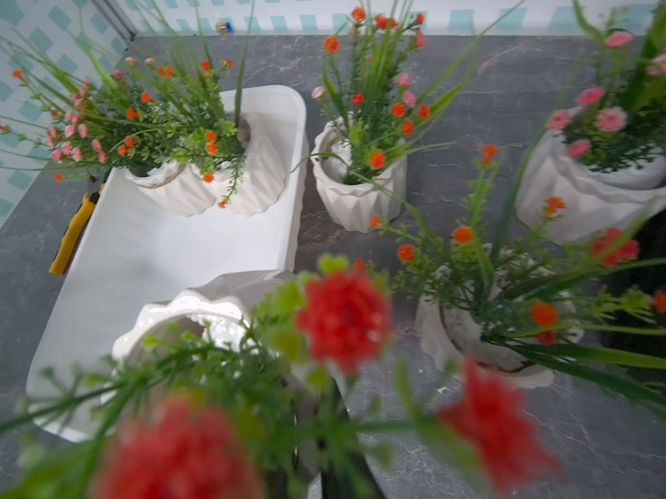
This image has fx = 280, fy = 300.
**Please compare the point at [288, 439] and the point at [181, 182] and say which is nearer to the camera.**
The point at [288, 439].

**What is the range offset of the point at [7, 162] behind the point at [286, 459]?**
Around 41.3 cm.

**The point at [360, 97] — depth?**
Around 21.3 cm.

**Am I right that the point at [175, 227] is closer to the camera than the point at [255, 29], or not? Write 1 for yes and 0 for no.**
1

**Estimate, in the real 3D scene, the distance from the point at [255, 29] to the point at [181, 182].**
Around 36.9 cm.

